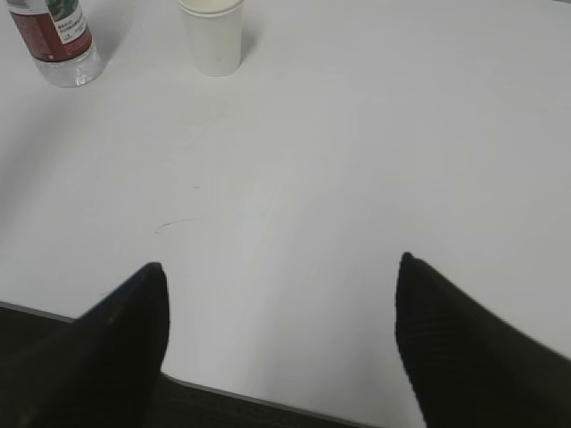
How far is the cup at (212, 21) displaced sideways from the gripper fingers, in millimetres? Left: 64 millimeters.
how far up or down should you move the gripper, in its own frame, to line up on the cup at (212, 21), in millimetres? Up: 51 millimeters.
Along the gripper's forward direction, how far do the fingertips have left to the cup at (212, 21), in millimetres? 380 millimeters.
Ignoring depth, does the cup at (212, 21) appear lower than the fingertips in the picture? No.
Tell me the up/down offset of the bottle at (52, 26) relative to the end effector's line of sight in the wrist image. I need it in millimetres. Up: 48 millimeters.
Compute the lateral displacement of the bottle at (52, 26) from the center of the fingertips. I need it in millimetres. Left: 218 millimeters.
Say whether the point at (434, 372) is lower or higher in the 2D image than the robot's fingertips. Lower.
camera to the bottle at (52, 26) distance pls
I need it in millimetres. 431 millimeters.
